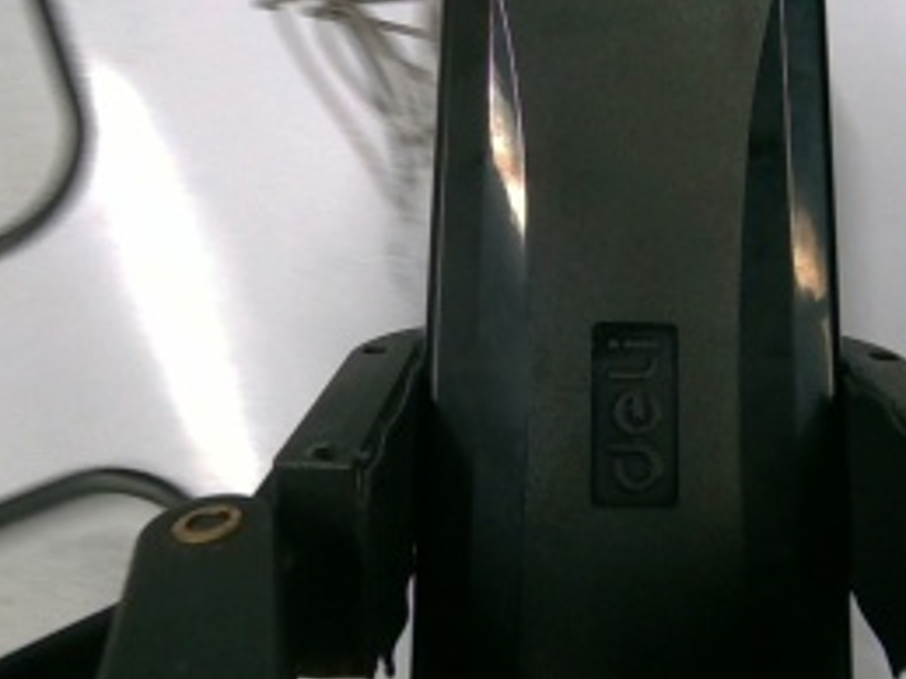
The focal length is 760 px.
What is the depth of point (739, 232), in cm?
8.1
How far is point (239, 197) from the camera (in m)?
0.121
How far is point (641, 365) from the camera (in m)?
0.079
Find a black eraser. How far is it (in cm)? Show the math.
Pixel: (624, 344)
Endpoints: (432, 337), (834, 337)
Apparent size = 834 - 432 = 402 px
Physical size: about 4.3 cm
Distance = focal length * physical size / apparent size = 760 * 4.3 / 402 = 8.1 cm
